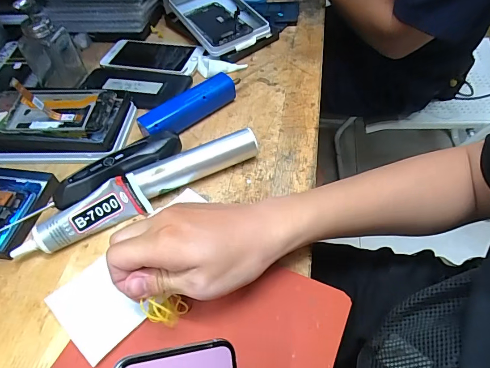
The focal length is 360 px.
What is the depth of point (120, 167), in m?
0.367
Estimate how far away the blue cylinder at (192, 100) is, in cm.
44.8
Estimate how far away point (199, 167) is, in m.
0.378
